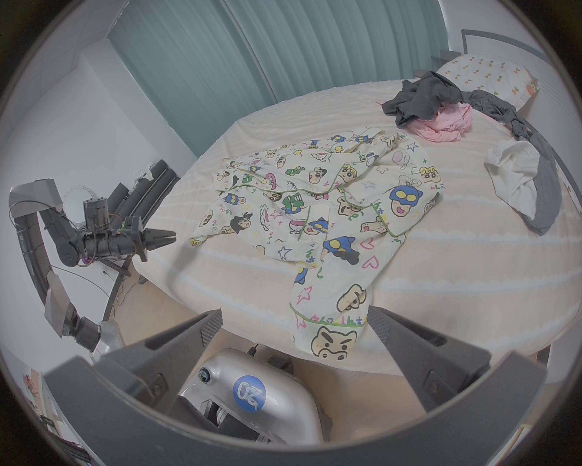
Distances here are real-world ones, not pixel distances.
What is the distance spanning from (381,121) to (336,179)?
12.77 inches

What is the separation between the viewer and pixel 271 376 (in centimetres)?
30.4

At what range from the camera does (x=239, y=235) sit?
325 mm

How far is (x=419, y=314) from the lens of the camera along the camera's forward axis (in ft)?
0.46

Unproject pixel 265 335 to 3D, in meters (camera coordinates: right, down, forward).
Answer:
(-0.038, 0.155, 0.212)

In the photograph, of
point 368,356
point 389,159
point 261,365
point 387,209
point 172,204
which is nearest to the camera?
point 368,356

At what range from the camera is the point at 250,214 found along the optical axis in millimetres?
343

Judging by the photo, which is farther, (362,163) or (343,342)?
(362,163)

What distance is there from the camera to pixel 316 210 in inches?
11.19

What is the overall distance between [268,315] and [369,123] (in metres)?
0.58

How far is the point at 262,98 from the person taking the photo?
1274 millimetres

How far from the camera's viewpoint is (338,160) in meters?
0.32

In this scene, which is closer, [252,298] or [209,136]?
[252,298]

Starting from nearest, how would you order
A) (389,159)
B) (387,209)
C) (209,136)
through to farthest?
(387,209), (389,159), (209,136)

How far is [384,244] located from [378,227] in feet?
0.10

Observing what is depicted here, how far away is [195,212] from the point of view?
47.7 centimetres

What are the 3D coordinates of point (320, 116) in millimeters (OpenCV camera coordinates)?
(123, -481, 552)

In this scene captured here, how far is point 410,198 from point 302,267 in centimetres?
18.7

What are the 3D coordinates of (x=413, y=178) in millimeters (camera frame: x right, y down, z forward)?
(219, -98, 228)

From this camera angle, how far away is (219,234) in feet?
1.17

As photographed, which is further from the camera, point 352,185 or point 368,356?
point 352,185

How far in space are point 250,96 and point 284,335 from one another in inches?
76.13
